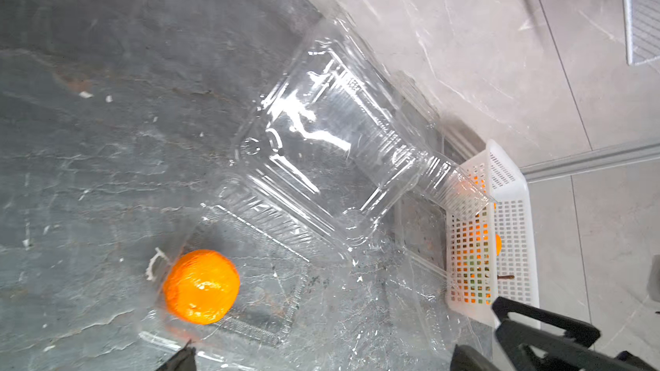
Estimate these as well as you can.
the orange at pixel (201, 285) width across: 5 centimeters
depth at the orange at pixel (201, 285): 20 centimeters
